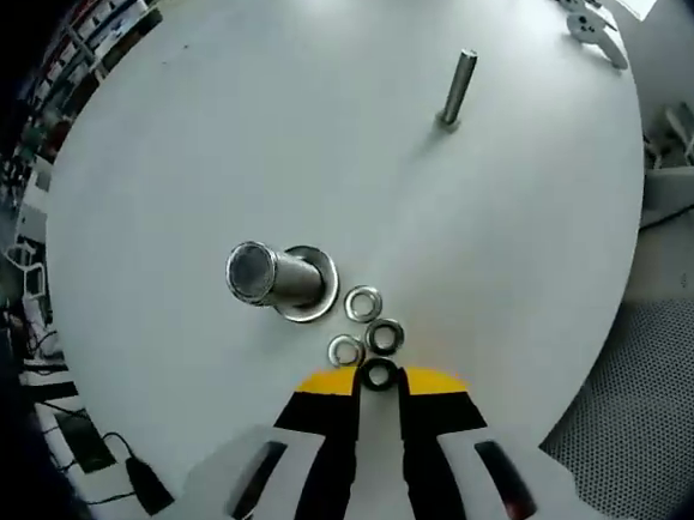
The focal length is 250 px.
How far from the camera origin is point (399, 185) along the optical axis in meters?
0.137

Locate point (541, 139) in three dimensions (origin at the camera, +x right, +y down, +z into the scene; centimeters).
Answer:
(14.0, -9.0, 13.0)

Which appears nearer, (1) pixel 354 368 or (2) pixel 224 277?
(1) pixel 354 368

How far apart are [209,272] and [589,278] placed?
0.250 metres

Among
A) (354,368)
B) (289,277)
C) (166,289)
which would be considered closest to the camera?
(289,277)

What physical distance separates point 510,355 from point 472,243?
0.068 meters

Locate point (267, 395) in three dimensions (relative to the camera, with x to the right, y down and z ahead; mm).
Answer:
(-48, 79, 128)

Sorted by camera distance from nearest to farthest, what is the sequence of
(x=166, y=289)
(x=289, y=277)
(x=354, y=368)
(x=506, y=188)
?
(x=289, y=277) → (x=354, y=368) → (x=506, y=188) → (x=166, y=289)

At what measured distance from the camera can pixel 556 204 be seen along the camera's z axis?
12.2 centimetres

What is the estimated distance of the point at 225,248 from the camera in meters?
0.146

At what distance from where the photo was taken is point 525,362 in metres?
0.111

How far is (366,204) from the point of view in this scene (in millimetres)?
138

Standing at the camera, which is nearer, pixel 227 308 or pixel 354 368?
pixel 354 368

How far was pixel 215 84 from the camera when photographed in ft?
0.595

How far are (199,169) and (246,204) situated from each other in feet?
0.200

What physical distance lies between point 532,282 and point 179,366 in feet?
0.773

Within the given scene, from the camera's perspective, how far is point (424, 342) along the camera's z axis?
0.400 feet

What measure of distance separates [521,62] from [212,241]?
1.016 ft

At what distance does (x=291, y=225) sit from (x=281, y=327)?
0.057 m

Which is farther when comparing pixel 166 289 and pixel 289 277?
pixel 166 289

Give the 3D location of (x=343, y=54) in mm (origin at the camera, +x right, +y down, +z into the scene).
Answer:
(-9, -175, 165)

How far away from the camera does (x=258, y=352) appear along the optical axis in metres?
0.133

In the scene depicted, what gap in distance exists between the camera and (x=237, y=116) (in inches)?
6.51
